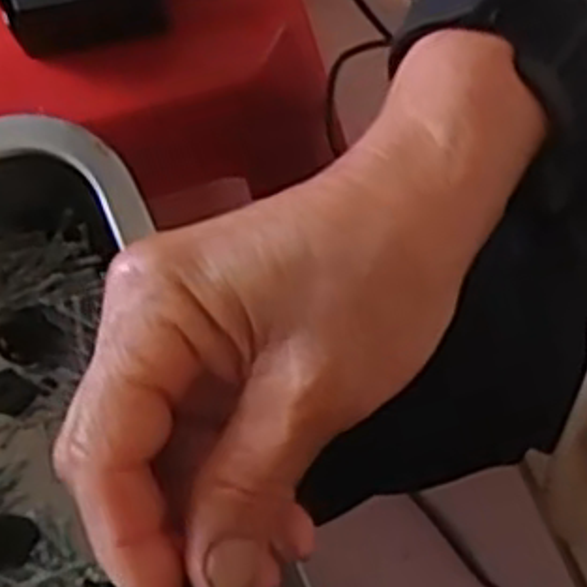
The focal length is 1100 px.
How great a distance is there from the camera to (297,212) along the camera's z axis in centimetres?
25.1

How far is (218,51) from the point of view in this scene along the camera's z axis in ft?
2.044

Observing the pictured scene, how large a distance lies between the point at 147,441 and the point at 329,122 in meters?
0.474

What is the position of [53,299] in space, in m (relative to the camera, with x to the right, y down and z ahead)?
(-0.080, 0.002, 0.377)

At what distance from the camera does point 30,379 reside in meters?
0.375

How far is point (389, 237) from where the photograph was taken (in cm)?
24.7

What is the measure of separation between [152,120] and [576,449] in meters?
0.306

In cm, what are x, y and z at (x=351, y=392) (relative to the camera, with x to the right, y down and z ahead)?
(1.3, 2.2, 24.6)

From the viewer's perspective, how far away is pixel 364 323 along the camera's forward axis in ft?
0.801

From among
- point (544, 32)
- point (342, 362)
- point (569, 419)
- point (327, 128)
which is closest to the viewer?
point (342, 362)

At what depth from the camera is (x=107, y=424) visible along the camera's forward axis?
9.56 inches

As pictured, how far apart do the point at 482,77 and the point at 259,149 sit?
1.396ft

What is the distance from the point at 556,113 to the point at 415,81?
0.038m

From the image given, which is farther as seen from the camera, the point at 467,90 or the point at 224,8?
the point at 224,8

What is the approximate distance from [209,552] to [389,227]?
8.4 cm

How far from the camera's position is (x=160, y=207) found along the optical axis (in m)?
0.705

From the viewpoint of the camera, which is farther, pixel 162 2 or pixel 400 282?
pixel 162 2

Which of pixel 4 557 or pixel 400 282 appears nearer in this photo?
pixel 400 282

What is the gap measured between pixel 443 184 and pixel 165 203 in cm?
46.4

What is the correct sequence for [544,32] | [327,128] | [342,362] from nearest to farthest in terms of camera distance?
1. [342,362]
2. [544,32]
3. [327,128]

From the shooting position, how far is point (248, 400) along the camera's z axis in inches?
9.94

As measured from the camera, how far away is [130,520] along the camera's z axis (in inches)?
9.67

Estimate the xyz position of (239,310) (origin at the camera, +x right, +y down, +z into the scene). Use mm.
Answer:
(-12, 4, 243)
